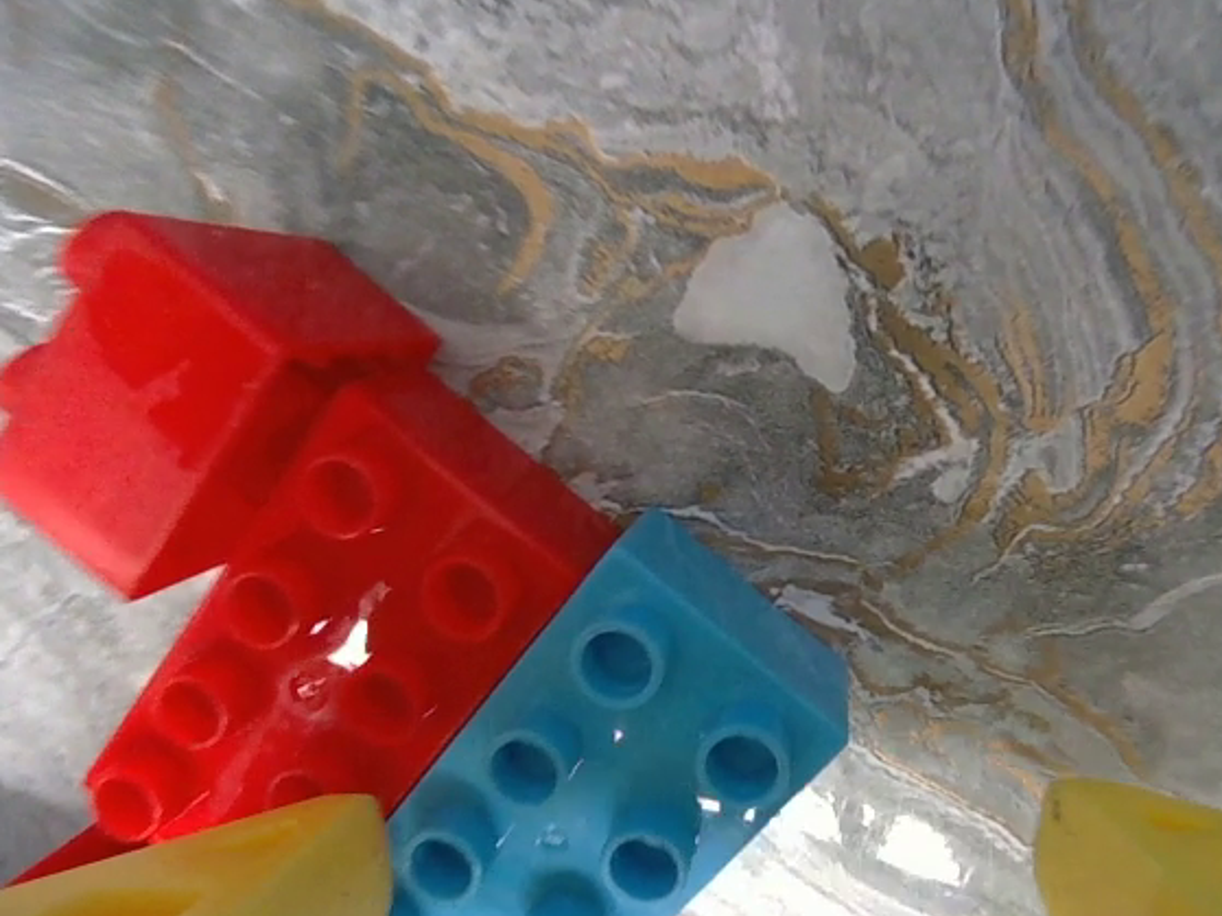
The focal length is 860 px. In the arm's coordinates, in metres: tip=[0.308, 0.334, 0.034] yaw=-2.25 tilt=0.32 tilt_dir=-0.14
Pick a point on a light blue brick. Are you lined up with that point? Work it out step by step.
Light blue brick: at (613, 818)
Going straight down, the gripper lands at: (712, 826)
Offset right in the picture ~ -0.010 m
Offset up in the picture ~ 0.002 m
Picture right, in the arm's axes = (cos(yaw), sin(yaw)) = (cos(-2.25), sin(-2.25)) = (-0.628, -0.778)
Picture up, in the arm's axes = (-sin(yaw), cos(yaw)) = (0.778, -0.628)
Move = offset right * picture right + offset up * picture up = -0.010 * (-0.628, -0.778) + 0.002 * (0.778, -0.628) = (0.008, 0.007) m
Target = tip + move = (0.308, 0.334) + (0.008, 0.007) = (0.316, 0.341) m
Distance to move = sqrt(0.008**2 + 0.007**2) = 0.011 m
Lined up (within 0.02 m)? 0.011 < 0.02, so yes
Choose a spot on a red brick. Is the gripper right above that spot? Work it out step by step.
Red brick: at (353, 613)
Going straight down, the gripper lands at: (712, 826)
Offset right in the picture ~ -0.039 m
Offset up in the picture ~ 0.024 m
Picture right, in the arm's axes = (cos(yaw), sin(yaw)) = (cos(-2.25), sin(-2.25)) = (-0.628, -0.778)
Picture up, in the arm's axes = (-sin(yaw), cos(yaw)) = (0.778, -0.628)
Move = offset right * picture right + offset up * picture up = -0.039 * (-0.628, -0.778) + 0.024 * (0.778, -0.628) = (0.043, 0.015) m
Target = tip + move = (0.308, 0.334) + (0.043, 0.015) = (0.351, 0.349) m
Distance to move = sqrt(0.043**2 + 0.015**2) = 0.046 m
Lined up (within 0.02 m)? 0.046 >= 0.02, so no
